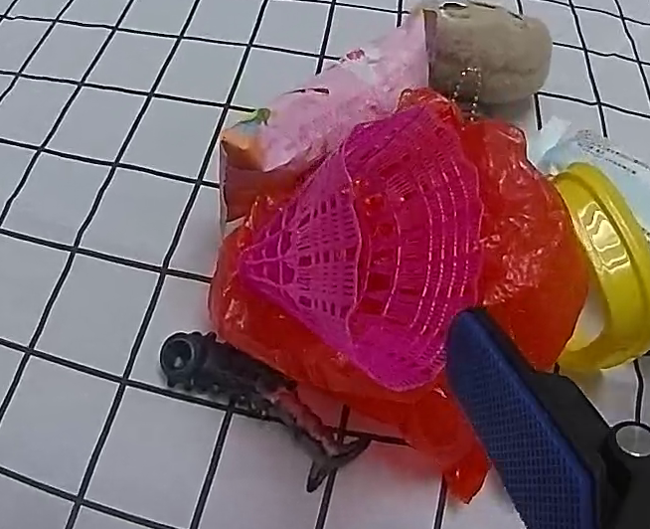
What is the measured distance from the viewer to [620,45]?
332 mm

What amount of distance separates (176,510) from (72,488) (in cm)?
3.6

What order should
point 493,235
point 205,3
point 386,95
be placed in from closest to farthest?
1. point 493,235
2. point 386,95
3. point 205,3

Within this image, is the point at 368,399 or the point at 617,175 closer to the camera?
the point at 368,399

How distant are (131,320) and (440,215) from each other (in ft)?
0.40

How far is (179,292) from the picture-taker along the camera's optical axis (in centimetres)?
22.7

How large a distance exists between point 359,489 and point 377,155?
0.360 ft

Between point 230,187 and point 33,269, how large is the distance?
9.4 cm

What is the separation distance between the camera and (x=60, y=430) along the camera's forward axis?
0.636 feet

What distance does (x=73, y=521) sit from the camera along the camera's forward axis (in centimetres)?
17.9

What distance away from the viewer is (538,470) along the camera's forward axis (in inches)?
3.37

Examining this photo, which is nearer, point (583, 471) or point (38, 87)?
point (583, 471)

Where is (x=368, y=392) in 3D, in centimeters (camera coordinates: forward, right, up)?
(16.8, 1.3, -3.6)

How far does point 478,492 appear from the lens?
0.648 ft

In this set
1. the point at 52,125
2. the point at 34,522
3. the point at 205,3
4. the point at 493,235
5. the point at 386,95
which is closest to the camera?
the point at 493,235

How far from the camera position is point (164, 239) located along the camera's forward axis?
23.8cm

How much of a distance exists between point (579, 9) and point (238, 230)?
0.29 meters

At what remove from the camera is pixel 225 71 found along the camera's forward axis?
0.956 feet

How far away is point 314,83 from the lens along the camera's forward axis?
22.0 centimetres

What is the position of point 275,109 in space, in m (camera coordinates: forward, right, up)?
(0.203, -0.016, 0.053)

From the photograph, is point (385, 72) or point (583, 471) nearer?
point (583, 471)

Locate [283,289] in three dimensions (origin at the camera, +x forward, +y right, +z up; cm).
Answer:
(16.1, -1.1, -0.7)

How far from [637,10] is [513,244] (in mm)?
311
